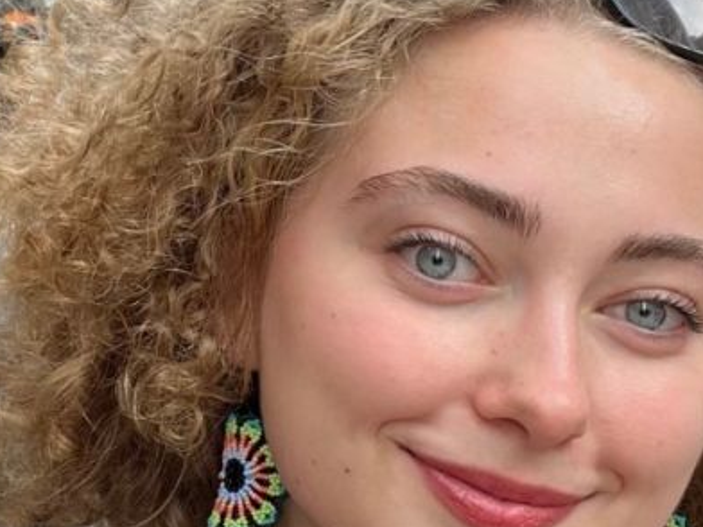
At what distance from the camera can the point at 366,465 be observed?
1116 mm

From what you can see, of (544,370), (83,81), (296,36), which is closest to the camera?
(544,370)

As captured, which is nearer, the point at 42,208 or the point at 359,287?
the point at 359,287

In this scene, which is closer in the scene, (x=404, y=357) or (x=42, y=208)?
(x=404, y=357)

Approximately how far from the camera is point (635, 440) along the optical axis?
1.13 m

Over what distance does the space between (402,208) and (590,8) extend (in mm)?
256

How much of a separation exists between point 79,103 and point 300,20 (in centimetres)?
31

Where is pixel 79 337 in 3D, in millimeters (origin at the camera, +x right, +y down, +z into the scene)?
(-286, 79, 1412)

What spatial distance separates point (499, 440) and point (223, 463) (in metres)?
0.35

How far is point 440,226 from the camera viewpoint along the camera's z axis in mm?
1118

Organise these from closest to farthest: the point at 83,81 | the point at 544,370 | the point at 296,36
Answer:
the point at 544,370, the point at 296,36, the point at 83,81

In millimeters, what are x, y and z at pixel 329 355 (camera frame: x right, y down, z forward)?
(-19, 76, 1130)

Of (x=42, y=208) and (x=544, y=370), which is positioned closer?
(x=544, y=370)

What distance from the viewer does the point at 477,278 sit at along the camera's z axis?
1127mm

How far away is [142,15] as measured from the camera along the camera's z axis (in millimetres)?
1475

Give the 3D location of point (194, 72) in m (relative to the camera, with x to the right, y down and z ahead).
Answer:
(-0.16, -0.19, 1.36)

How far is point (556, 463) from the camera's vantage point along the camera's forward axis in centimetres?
110

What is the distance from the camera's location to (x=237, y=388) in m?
1.33

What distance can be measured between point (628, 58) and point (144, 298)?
1.74ft

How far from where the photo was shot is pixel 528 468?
109 cm

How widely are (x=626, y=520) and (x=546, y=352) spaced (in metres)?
0.18

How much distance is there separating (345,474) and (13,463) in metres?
0.45

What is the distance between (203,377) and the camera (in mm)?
1311
